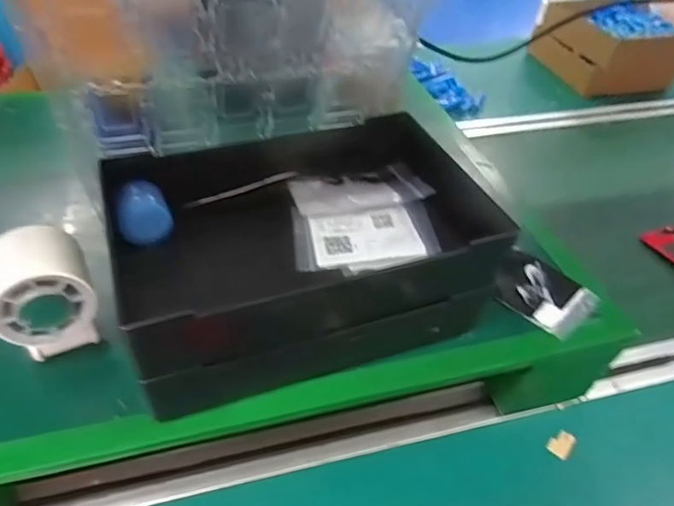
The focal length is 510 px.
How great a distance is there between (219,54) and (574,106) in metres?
0.755

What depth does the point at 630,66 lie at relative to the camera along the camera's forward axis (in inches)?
36.36

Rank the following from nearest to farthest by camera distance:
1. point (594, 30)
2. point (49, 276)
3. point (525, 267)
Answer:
point (49, 276), point (525, 267), point (594, 30)

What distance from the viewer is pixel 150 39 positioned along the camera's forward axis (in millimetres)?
1109

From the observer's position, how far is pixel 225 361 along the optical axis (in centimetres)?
35.4

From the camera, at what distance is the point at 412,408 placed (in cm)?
50.7

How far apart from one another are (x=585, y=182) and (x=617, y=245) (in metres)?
0.142

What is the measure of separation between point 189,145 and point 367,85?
0.148 m

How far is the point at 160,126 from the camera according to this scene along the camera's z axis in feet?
1.223

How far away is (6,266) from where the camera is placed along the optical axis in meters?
0.307

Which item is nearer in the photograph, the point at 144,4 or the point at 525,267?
the point at 525,267

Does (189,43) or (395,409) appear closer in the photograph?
(395,409)

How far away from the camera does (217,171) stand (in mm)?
436

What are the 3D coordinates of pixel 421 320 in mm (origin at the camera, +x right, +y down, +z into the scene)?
(62, 50, 384)

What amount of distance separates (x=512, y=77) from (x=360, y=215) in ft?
2.565

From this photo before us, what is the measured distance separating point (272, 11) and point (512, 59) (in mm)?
511

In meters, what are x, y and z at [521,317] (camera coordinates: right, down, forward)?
(0.150, 0.053, 0.427)

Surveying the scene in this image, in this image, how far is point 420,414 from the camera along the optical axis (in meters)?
0.504

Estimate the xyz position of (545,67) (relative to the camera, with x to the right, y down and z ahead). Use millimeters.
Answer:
(402, -360, 1014)

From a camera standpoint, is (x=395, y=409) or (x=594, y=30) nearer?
(x=395, y=409)

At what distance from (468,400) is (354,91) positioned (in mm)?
311

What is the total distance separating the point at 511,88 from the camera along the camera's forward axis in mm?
1018

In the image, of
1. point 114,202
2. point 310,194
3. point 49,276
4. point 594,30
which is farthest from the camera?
point 594,30
